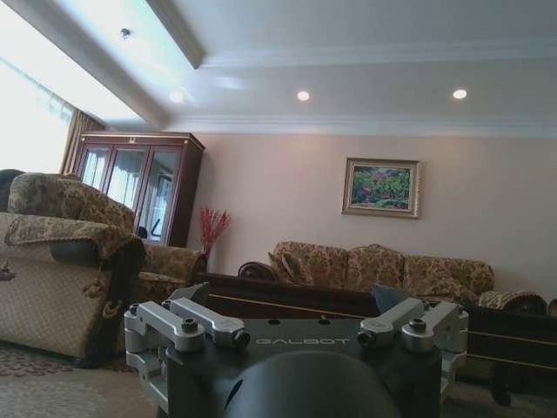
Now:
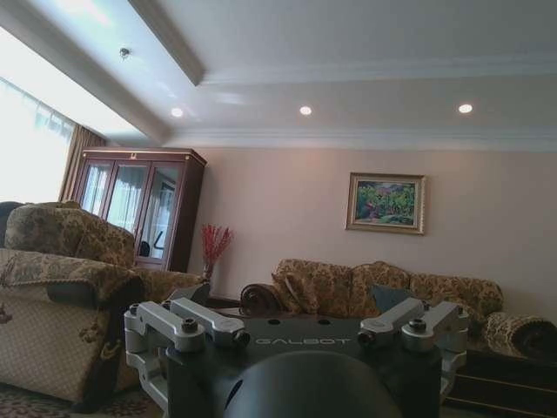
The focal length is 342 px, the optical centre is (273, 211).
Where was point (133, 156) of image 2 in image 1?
[132, 140]
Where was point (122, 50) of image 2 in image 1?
[123, 31]
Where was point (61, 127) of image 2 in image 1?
[60, 111]
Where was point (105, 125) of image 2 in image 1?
[104, 111]
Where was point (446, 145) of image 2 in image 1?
[440, 132]
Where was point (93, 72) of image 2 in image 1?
[93, 54]
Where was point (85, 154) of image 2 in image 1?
[84, 138]
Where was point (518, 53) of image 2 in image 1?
[511, 37]
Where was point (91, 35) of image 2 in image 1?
[93, 14]
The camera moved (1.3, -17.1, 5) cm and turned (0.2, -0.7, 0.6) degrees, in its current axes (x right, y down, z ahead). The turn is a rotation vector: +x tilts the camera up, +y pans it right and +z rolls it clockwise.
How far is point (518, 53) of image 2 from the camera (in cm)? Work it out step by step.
In image 1: (511, 37)
Lens distortion: small
Without the rotation = (511, 37) rotated by (-0.2, 0.7, -0.6) degrees = (515, 34)
Parallax in y = 34 − 53 = -19 px
Pixels from centre = 34 − 211 = -177 px
Depth = (focal length × move down − pixels from centre × move ahead) / parallax = (342 × (-17.1) − (-177) × 5) / (-19) = (-5848.2 − (-885)) / (-19) = -4963.2 / (-19) = 261.2 cm
